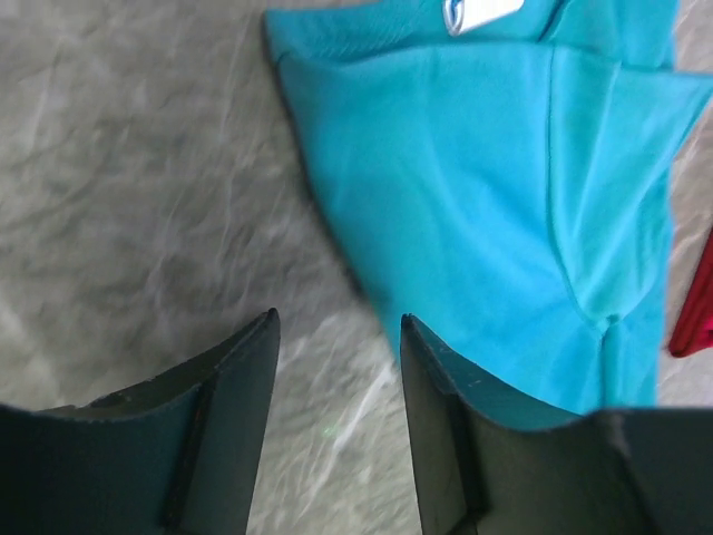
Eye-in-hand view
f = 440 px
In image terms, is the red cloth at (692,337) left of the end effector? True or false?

False.

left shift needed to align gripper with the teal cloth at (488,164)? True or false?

False.

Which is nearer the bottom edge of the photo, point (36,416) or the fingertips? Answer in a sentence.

Point (36,416) is closer to the bottom edge than the fingertips.

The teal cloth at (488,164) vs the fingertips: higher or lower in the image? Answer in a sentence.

The teal cloth at (488,164) is higher in the image.

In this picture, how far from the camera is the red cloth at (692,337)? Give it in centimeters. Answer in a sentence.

Relative to the camera, the red cloth at (692,337) sits at a depth of 42.0 cm.

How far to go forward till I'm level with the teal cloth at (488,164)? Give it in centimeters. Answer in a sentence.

For the fingertips to be even with the teal cloth at (488,164), the arm must advance 6.4 cm.

